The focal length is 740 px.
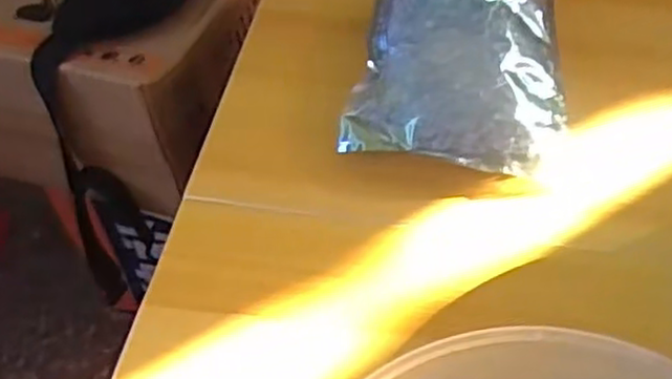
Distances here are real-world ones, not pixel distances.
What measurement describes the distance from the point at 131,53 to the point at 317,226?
0.260m

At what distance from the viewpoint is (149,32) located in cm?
61.0

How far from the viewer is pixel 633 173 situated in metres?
0.408

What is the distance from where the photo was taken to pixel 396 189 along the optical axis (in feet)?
1.420

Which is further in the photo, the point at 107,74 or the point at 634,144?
the point at 107,74

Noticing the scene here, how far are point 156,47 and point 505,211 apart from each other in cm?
32.1

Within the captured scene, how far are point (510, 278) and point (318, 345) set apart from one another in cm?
10.7

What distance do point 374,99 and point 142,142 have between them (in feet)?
0.789

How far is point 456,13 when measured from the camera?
1.563ft

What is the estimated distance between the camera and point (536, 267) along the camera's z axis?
388mm

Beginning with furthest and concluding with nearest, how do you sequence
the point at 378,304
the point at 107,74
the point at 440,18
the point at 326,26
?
the point at 107,74 > the point at 326,26 > the point at 440,18 > the point at 378,304

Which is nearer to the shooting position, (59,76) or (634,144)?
(634,144)

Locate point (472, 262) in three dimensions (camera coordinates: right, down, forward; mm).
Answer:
(73, 39, 390)

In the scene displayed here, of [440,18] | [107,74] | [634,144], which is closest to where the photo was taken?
[634,144]

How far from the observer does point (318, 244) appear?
41.1 centimetres

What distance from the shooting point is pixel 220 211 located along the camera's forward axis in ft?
1.388

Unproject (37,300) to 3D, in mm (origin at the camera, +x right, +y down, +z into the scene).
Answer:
(-408, 153, 1035)

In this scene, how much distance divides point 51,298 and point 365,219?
754 mm

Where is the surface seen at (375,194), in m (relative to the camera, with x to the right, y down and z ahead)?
(0.024, 0.003, 0.432)

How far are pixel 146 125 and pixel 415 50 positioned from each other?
24.1cm

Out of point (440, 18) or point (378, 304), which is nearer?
point (378, 304)

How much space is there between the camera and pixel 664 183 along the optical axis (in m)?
0.398

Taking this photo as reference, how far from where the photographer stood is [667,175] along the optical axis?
0.399 metres
